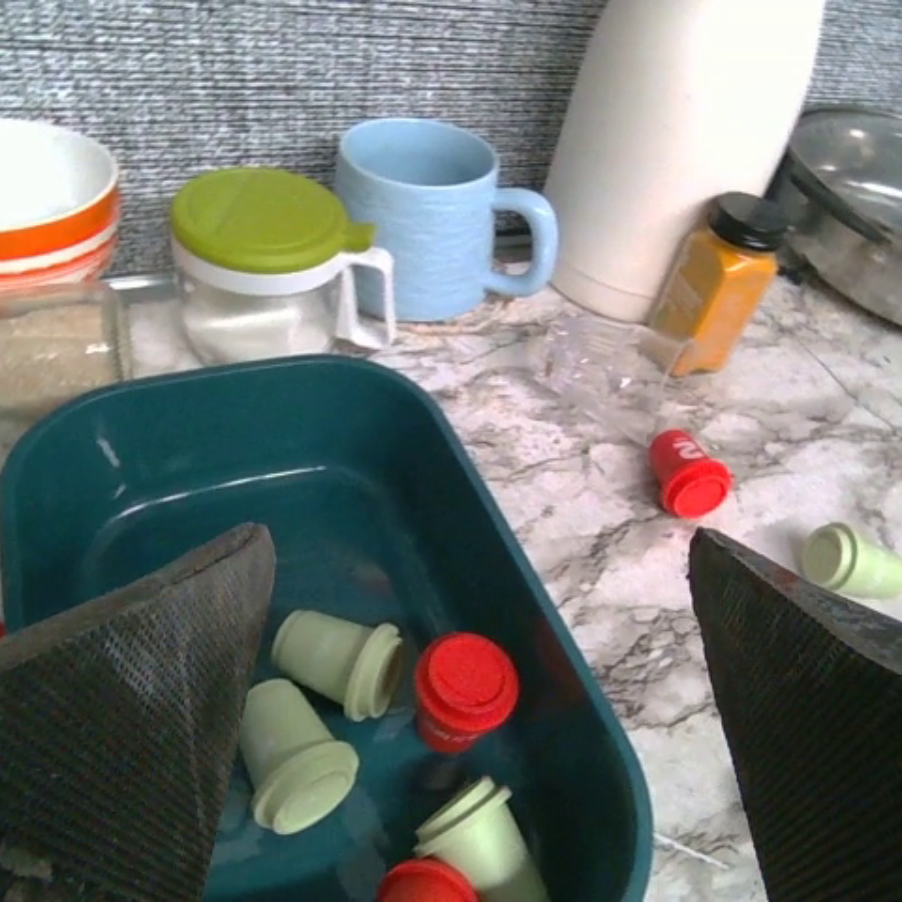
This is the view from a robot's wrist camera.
If the camera rolled a half turn around its lens axis, which side of the image would the bowl at (0, 205) be on, left or right?
Right
The bowl at (0, 205) should sit in the middle of the final image. Trimming is not allowed, only adding canvas: which side, right or left?
Left
